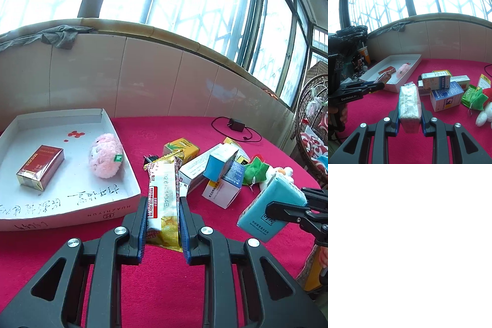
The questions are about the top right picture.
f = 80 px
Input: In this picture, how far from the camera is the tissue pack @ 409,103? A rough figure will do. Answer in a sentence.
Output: The depth of the tissue pack @ 409,103 is 9 centimeters.
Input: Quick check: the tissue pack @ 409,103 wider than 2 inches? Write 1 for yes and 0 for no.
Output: 0
